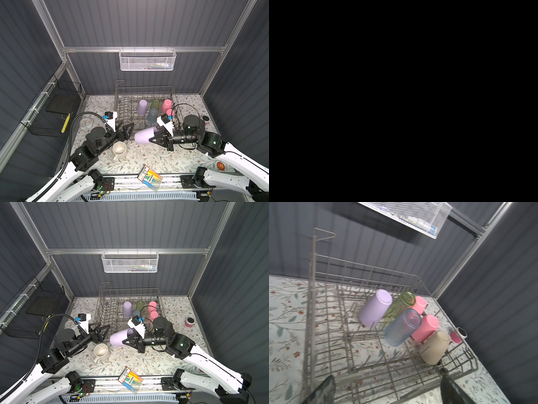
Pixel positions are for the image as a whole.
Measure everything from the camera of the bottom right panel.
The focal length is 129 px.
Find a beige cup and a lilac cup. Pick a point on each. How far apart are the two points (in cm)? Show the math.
Beige cup: pixel (435, 347), depth ~ 44.2 cm
Lilac cup: pixel (374, 310), depth ~ 42.9 cm
Difference across the image ~ 23.9 cm
Depth difference = 44.2 - 42.9 = 1.3 cm
Straight-line distance = sqrt(difference across the image**2 + depth difference**2) = sqrt(23.9**2 + 1.3**2) = 23.9 cm
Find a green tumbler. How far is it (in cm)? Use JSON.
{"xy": [399, 307], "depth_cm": 46.9}
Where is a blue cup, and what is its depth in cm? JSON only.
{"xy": [402, 330], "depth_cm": 40.9}
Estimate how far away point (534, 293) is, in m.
0.55
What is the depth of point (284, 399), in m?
0.30
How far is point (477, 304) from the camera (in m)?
0.75
